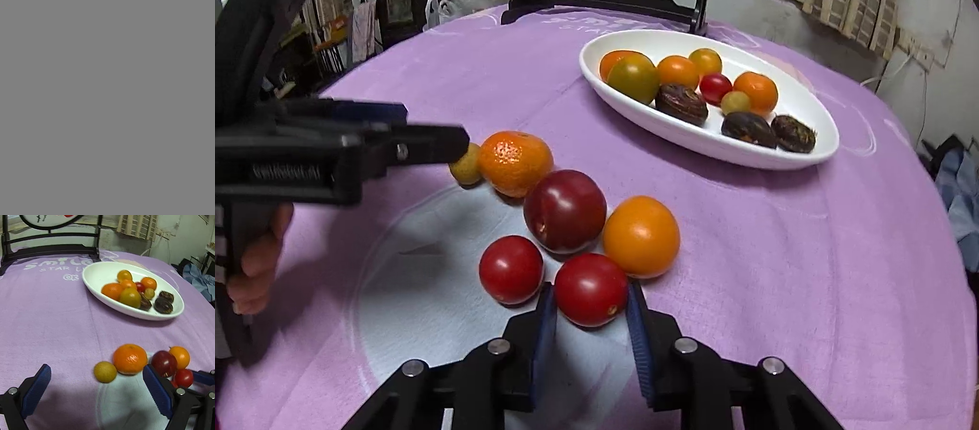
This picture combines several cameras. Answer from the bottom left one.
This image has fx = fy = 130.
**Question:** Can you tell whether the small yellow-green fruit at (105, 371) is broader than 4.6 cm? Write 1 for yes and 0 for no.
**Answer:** 0

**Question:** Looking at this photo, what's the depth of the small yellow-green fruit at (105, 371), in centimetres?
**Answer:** It's about 13.3 cm away.

